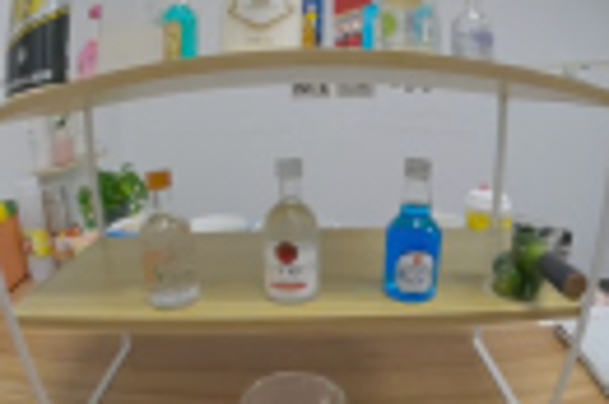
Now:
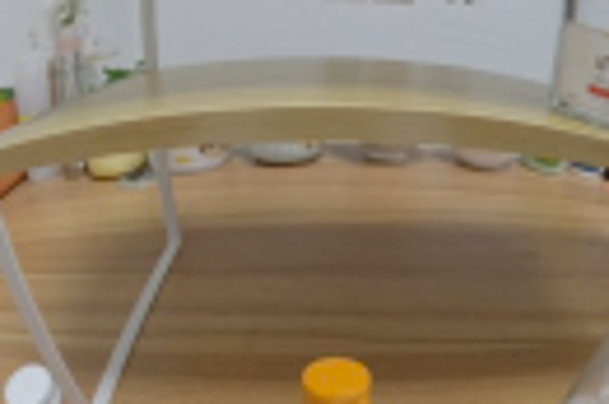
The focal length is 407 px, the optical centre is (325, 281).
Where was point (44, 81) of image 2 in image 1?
[39, 204]
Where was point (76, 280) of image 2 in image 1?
[64, 366]
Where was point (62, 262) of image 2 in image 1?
[55, 352]
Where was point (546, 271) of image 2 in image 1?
[378, 366]
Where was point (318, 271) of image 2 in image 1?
[210, 368]
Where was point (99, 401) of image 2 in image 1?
out of view
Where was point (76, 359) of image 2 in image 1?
out of view
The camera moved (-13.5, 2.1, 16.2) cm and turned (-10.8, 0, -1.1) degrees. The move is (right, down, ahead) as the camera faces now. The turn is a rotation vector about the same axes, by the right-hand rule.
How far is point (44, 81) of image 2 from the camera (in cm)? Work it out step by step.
Same point in image 1: (39, 204)
Lens distortion: too large to triangulate
Estimated depth ≈ 43.9 cm
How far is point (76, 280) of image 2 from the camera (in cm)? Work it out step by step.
Same point in image 1: (64, 366)
Lens distortion: too large to triangulate
Estimated depth ≈ 30.5 cm
